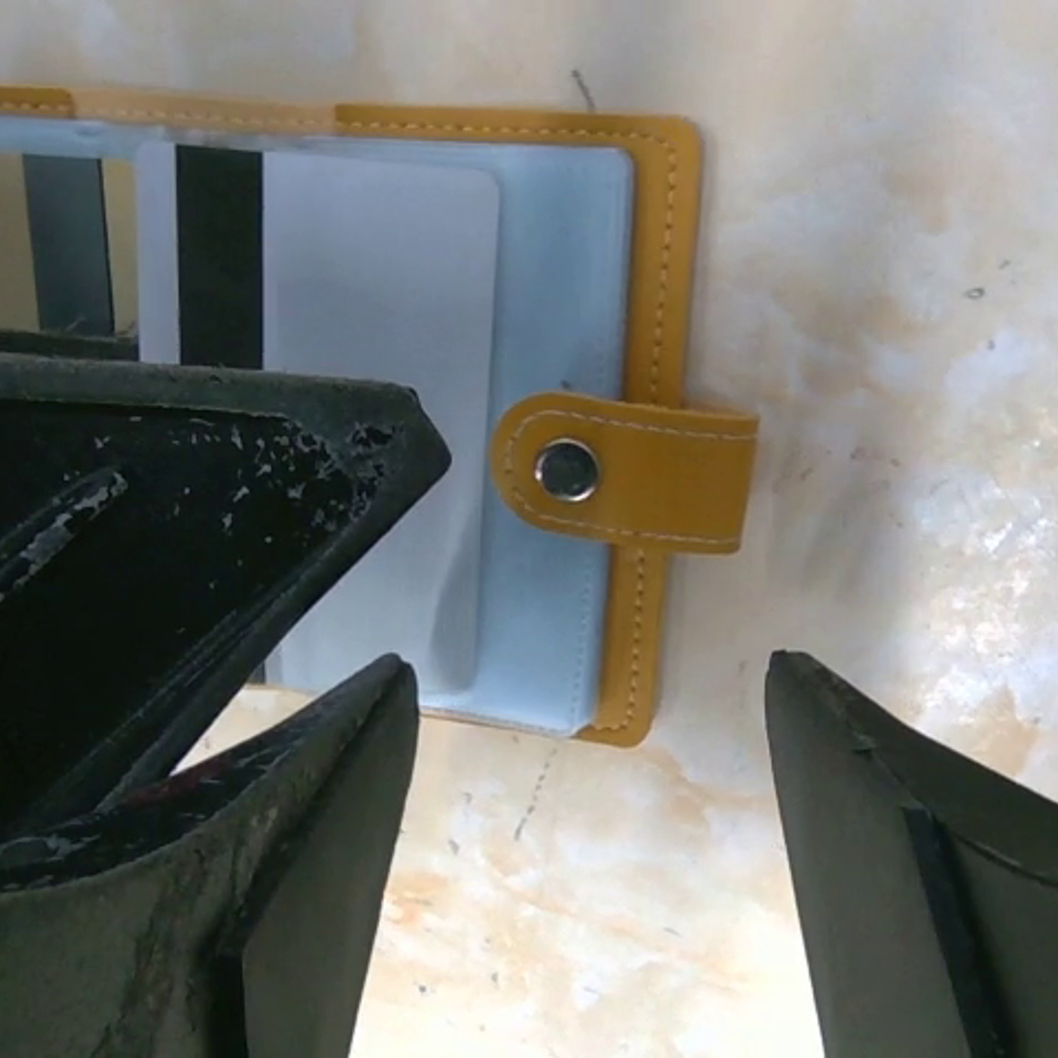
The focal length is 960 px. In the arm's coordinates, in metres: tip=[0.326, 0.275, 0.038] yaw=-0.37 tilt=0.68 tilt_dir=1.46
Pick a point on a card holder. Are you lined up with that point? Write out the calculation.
Card holder: at (662, 452)
Going straight down, the gripper lands at: (604, 640)
Error right in the picture ≈ 0.011 m
Error up in the picture ≈ 0.034 m
Picture right, in the arm's axes = (cos(yaw), sin(yaw)) = (cos(-0.37), sin(-0.37)) = (0.932, -0.362)
Picture up, in the arm's axes = (-sin(yaw), cos(yaw)) = (0.362, 0.932)
Move = error right × picture right + error up × picture up = 0.011 × (0.932, -0.362) + 0.034 × (0.362, 0.932) = (0.023, 0.028) m
Target = tip + move = (0.326, 0.275) + (0.023, 0.028) = (0.349, 0.303) m
Distance to move = √(0.023² + 0.028²) = 0.036 m
Lined up (within 0.02 m)? 0.036 ≥ 0.02, so no
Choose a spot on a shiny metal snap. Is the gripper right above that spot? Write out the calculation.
Shiny metal snap: at (563, 461)
Going straight down, the gripper lands at: (604, 640)
Error right in the picture ≈ -0.003 m
Error up in the picture ≈ 0.032 m
Picture right, in the arm's axes = (cos(yaw), sin(yaw)) = (cos(-0.37), sin(-0.37)) = (0.932, -0.362)
Picture up, in the arm's axes = (-sin(yaw), cos(yaw)) = (0.362, 0.932)
Move = error right × picture right + error up × picture up = -0.003 × (0.932, -0.362) + 0.032 × (0.362, 0.932) = (0.009, 0.031) m
Target = tip + move = (0.326, 0.275) + (0.009, 0.031) = (0.335, 0.306) m
Distance to move = √(0.009² + 0.031²) = 0.032 m
Lined up (within 0.02 m)? 0.032 ≥ 0.02, so no
